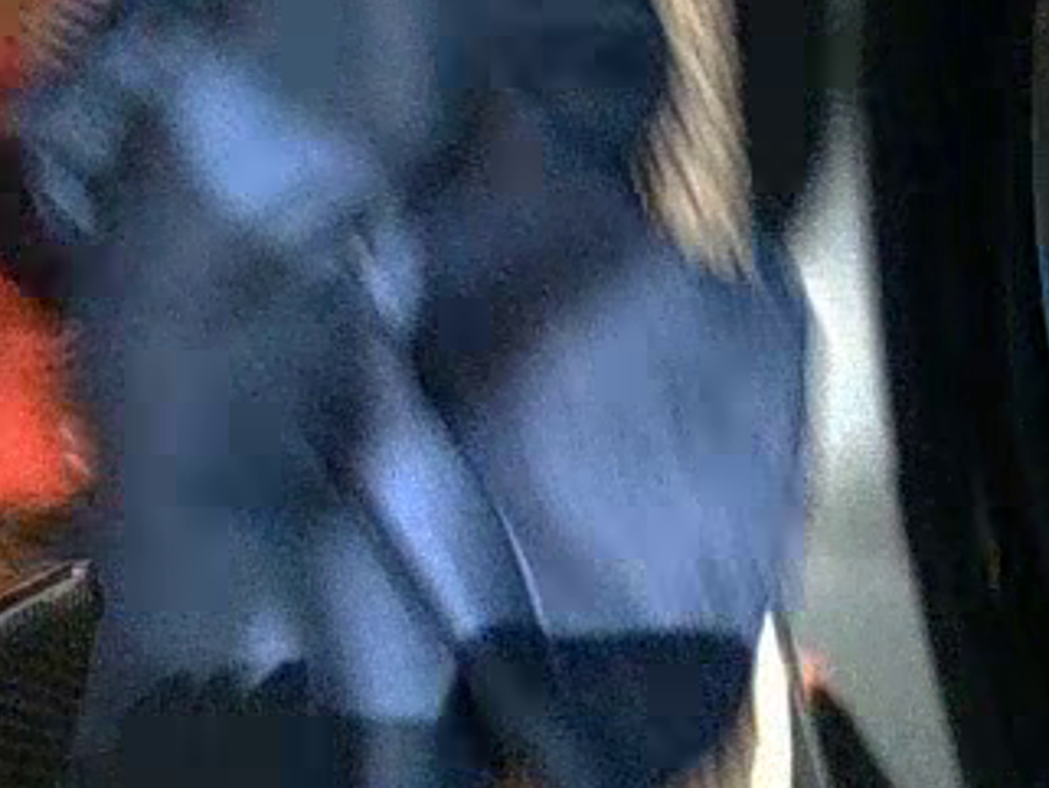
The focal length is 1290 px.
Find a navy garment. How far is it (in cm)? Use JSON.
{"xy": [446, 518], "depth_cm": 20.1}
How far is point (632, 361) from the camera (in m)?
0.197
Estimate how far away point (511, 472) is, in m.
0.201
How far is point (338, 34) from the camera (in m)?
0.211
